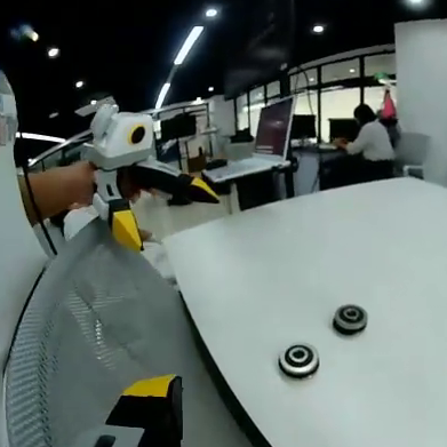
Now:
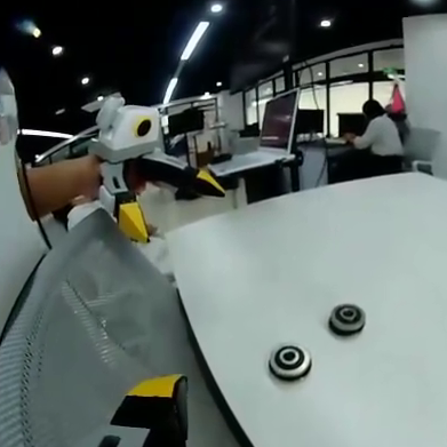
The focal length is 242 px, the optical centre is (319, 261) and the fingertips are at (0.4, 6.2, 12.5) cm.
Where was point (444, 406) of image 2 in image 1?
out of view
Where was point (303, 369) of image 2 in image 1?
[311, 367]
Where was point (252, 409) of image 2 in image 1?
[264, 407]
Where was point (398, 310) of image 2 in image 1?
[397, 310]
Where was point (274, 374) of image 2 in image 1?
[284, 372]
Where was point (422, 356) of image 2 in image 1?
[423, 353]
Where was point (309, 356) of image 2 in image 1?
[317, 354]
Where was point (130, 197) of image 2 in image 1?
[124, 204]
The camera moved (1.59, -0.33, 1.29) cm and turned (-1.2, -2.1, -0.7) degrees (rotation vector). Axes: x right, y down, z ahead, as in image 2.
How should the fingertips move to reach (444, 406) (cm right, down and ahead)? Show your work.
In image 1: out of view, so can't triangulate
Estimated depth ≈ 18.9 cm
Right of the camera ≈ 12.6 cm
Down from the camera ≈ 14.7 cm
Offset = (right, down, depth) - fingertips = (12.6, 14.7, 18.9) - (0.4, 6.2, 12.5) = (12.2, 8.5, 6.4) cm
Between the fingers? no
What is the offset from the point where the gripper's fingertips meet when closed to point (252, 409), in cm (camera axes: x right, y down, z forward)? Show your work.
In image 1: (264, 407)
Lens distortion: too large to triangulate
Estimated depth ≈ 19.5 cm
Right of the camera ≈ -6.5 cm
Down from the camera ≈ 14.3 cm
Offset = (right, down, depth) - fingertips = (-6.5, 14.3, 19.5) - (0.4, 6.2, 12.5) = (-6.9, 8.1, 7.0) cm
Between the fingers? no
